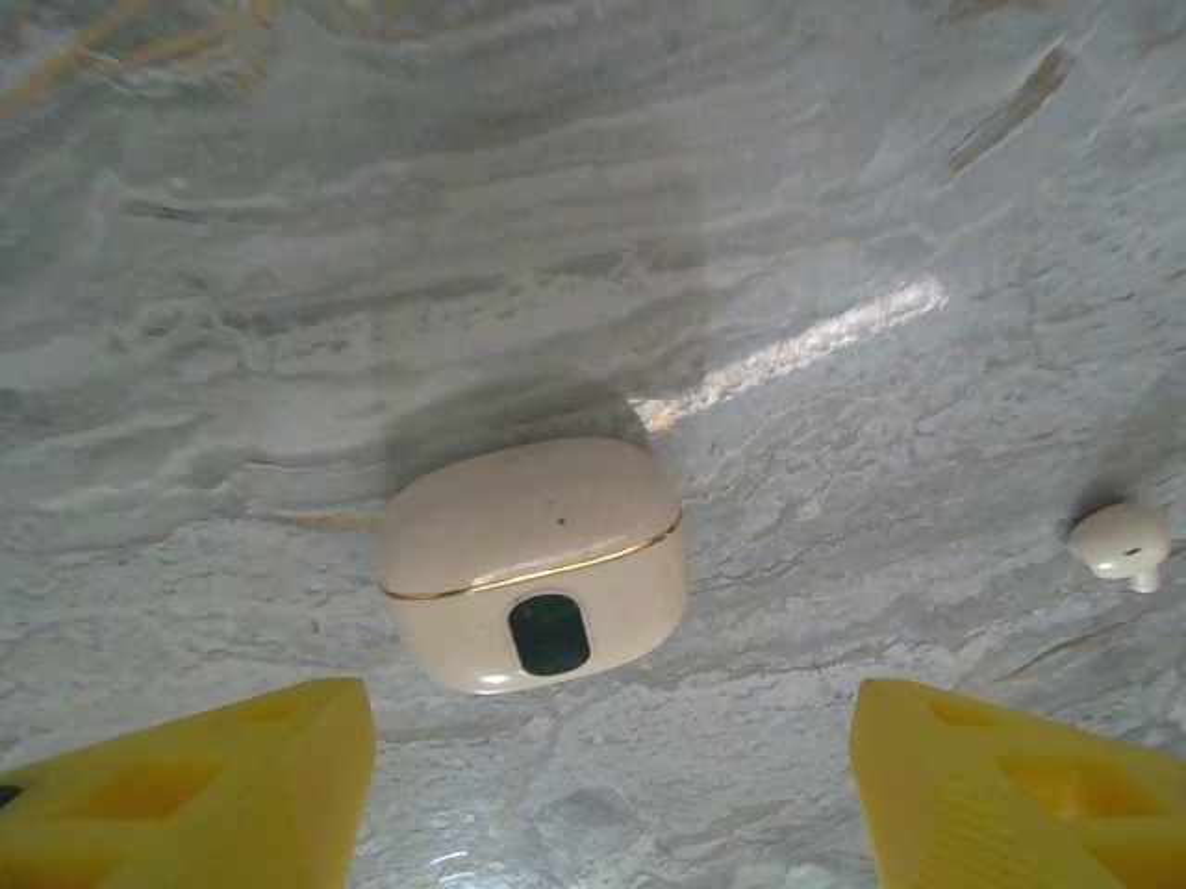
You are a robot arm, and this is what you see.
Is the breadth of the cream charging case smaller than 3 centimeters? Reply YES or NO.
NO.

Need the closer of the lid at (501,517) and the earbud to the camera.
The lid.

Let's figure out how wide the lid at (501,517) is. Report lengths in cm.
2.1 centimeters.

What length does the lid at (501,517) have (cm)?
4.9 centimeters.

